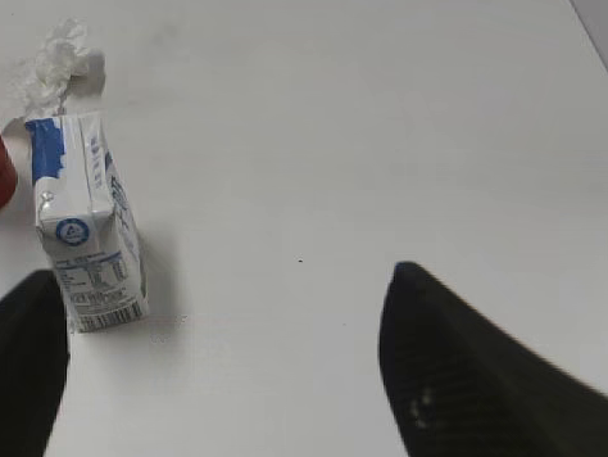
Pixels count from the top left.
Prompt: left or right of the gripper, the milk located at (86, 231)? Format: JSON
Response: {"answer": "left"}

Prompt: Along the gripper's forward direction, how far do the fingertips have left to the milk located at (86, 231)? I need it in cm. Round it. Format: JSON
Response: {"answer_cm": 13}

